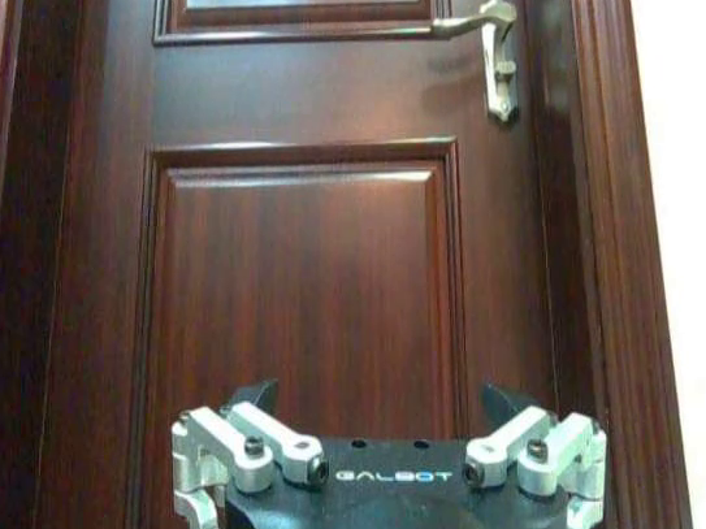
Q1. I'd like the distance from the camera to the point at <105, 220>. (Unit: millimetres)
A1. approximately 569mm

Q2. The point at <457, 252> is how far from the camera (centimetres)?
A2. approximately 55.5cm

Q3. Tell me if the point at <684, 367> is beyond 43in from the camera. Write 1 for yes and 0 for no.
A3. 0

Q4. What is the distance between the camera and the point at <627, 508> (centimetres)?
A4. approximately 40.5cm

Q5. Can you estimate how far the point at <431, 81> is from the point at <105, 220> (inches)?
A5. approximately 18.4in

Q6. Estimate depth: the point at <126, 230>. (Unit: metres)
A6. approximately 0.567m

